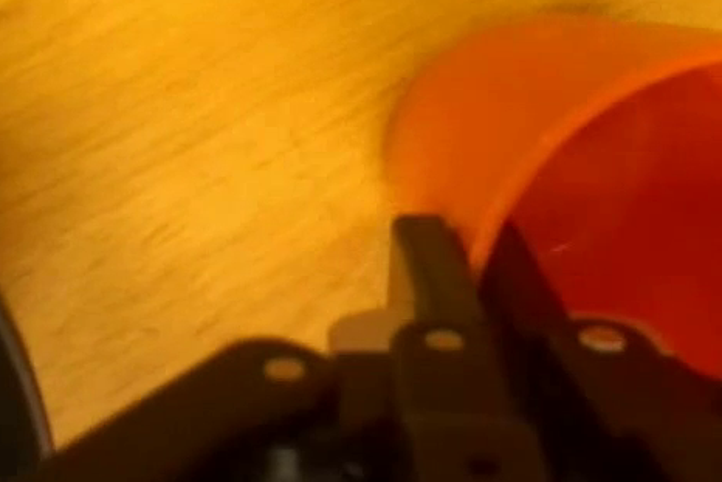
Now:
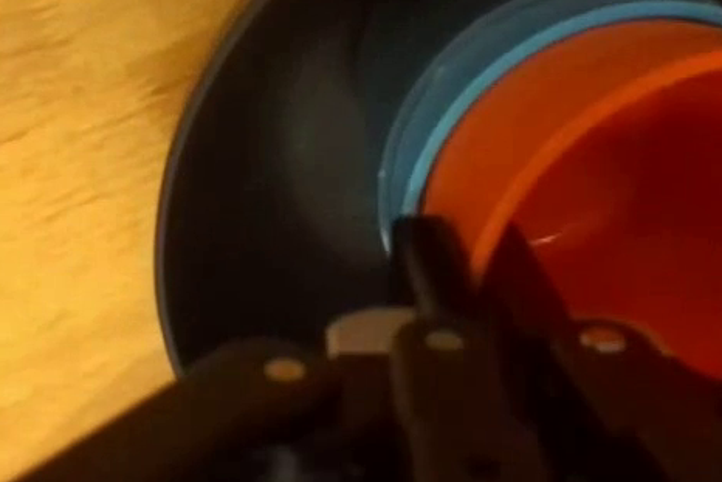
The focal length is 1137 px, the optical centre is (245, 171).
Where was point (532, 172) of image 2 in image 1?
moved
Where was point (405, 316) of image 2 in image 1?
on the gripper
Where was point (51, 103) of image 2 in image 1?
out of view
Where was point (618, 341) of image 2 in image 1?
on the gripper
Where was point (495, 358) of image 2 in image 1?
on the gripper
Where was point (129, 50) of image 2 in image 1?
out of view
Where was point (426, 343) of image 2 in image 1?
on the gripper
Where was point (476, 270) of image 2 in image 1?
on the gripper
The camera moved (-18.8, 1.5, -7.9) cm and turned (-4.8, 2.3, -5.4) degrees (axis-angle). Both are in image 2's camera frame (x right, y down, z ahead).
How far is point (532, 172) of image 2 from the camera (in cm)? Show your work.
Match in image 1: it moved, so can't triangulate
Depth by eye ~ 15.6 cm
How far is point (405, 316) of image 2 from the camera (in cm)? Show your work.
Match in image 1: it moves with the camera, so can't triangulate
Depth by eye ~ 15.0 cm
